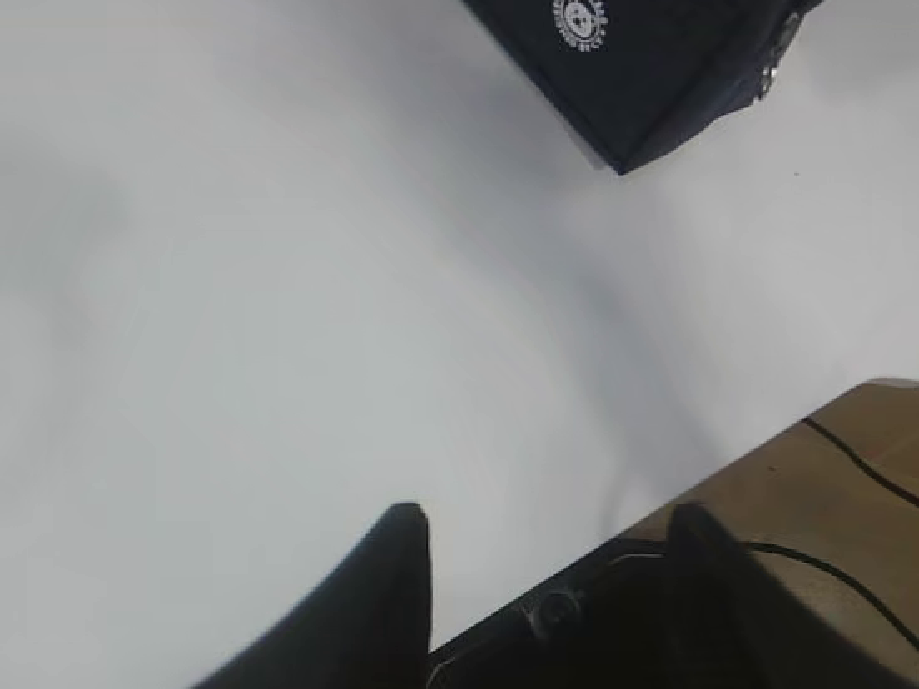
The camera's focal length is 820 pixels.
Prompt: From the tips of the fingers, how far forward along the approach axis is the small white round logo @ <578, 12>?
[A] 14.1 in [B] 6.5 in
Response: A

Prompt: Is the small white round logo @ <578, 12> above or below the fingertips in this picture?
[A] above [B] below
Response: A

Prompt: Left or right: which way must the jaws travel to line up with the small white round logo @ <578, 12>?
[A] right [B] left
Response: A

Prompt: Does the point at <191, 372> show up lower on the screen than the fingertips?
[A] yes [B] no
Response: B

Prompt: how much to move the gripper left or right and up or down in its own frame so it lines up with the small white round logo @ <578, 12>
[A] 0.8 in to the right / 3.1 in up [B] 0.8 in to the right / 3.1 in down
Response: A

